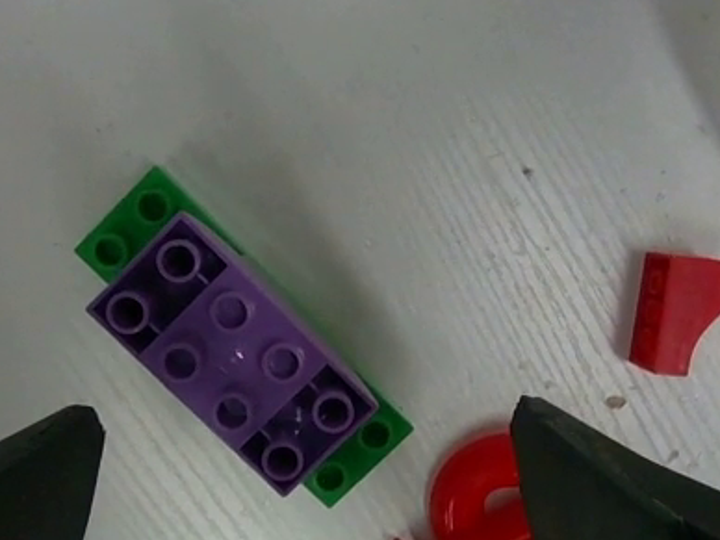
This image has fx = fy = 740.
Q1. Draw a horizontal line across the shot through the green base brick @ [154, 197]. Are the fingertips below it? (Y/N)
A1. Y

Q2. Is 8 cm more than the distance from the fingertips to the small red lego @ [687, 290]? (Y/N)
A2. N

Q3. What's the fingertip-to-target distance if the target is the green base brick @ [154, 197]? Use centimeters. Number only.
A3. 7.4

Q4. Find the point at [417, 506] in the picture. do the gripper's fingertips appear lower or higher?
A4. higher

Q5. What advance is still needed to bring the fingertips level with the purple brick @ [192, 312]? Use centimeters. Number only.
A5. 2.5

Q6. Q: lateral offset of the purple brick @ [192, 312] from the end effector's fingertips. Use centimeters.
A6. left: 2.5

